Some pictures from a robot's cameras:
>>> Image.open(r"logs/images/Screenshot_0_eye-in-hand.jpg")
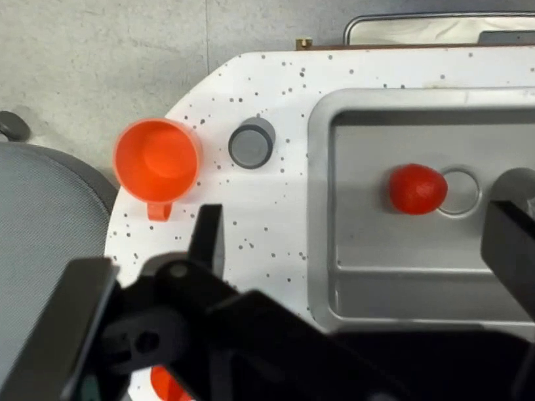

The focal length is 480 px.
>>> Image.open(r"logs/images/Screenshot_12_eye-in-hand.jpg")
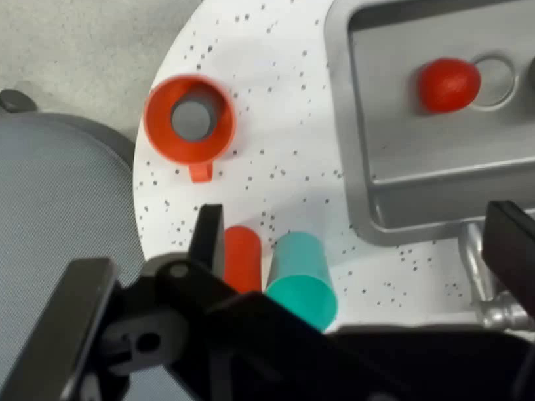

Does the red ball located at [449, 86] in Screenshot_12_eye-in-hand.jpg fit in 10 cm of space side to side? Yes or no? yes
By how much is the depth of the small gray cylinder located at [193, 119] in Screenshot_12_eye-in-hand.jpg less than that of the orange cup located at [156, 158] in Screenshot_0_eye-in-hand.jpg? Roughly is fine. 7 cm
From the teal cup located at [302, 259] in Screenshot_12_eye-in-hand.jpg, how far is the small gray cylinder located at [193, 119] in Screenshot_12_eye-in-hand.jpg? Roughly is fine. 11 cm
